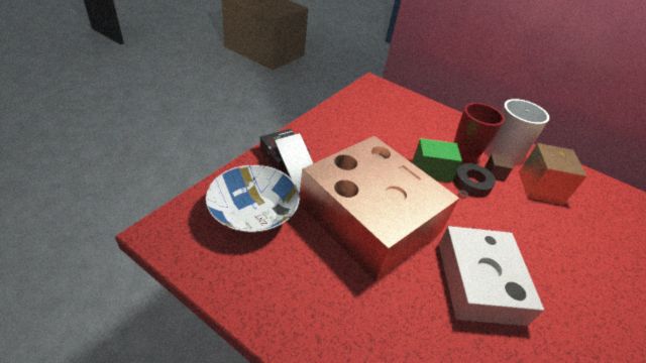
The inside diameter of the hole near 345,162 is 3.4 cm.
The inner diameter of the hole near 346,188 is 3.3 cm.
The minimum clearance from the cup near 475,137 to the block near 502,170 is 1.2 cm.
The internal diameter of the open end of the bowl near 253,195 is 12.2 cm.
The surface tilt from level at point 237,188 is 47°.
